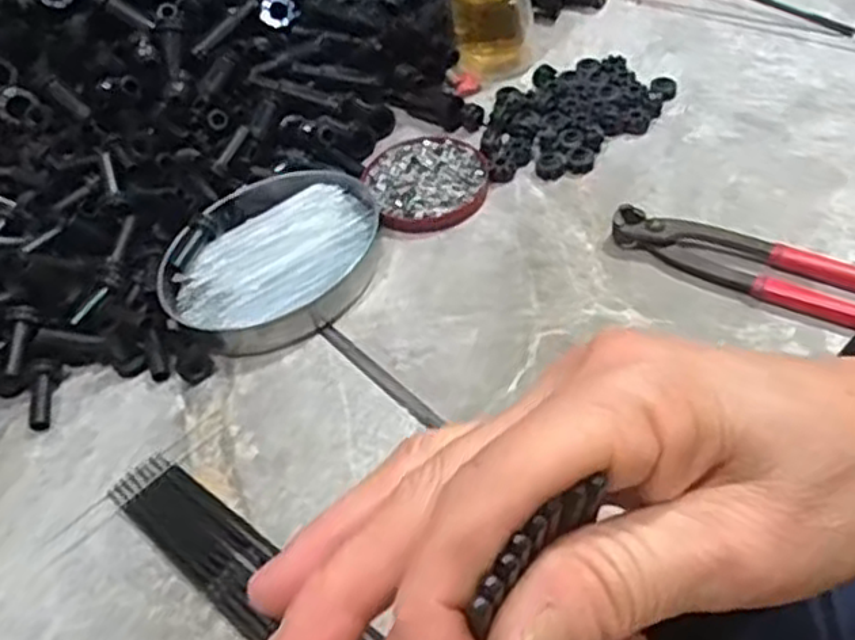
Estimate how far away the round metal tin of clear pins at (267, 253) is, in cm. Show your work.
Edge pixels: (160, 263), (377, 263)
Actual span ≈ 13.1 cm
Apparent span = 377 − 160 = 217 px
Focal length ≈ 860 px
Distance from the camera = focal length × actual span / apparent span = 860 × 13.1 / 217 = 51.9 cm
